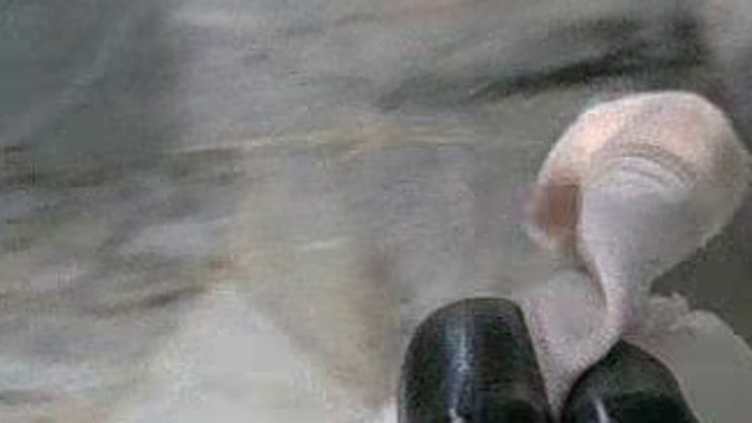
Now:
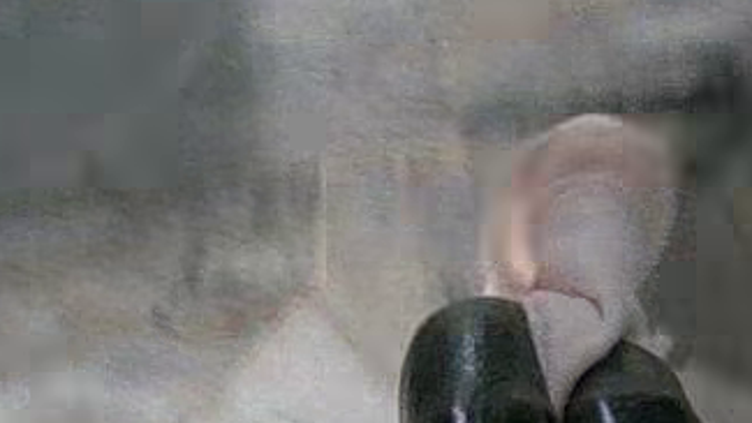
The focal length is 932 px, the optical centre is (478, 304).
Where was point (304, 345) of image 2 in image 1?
[229, 319]
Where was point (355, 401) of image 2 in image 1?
[278, 370]
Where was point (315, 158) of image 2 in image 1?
[237, 136]
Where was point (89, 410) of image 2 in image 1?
[11, 389]
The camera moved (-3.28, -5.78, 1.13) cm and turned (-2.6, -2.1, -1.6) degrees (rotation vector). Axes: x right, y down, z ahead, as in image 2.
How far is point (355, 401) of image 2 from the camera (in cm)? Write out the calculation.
Same point in image 1: (278, 370)
Lens distortion: small
With the camera's turn undone = (278, 370) rotated by (2.6, 2.1, 1.6) degrees = (313, 322)
Shift in y = 322 - 401 = -79 px
Pixels from centre = 322 - 304 = 18 px
Depth = (focal length * move down - pixels from centre * move ahead) / shift = (932 * (-5.78) - 18 * 1.13) / (-79) = (-5386.96 - 20.34) / (-79) = -5407.3 / (-79) = 68.4 cm
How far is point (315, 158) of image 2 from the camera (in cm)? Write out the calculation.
Same point in image 1: (237, 136)
Lens distortion: small
With the camera's turn undone = (237, 136) rotated by (2.6, 2.1, 1.6) degrees = (276, 87)
Shift in y = 87 - 158 = -71 px
Pixels from centre = 87 - 304 = -217 px
Depth = (focal length * move down - pixels from centre * move ahead) / shift = (932 * (-5.78) - (-217) * 1.13) / (-71) = (-5386.96 - (-245.21)) / (-71) = -5141.75 / (-71) = 72.4 cm
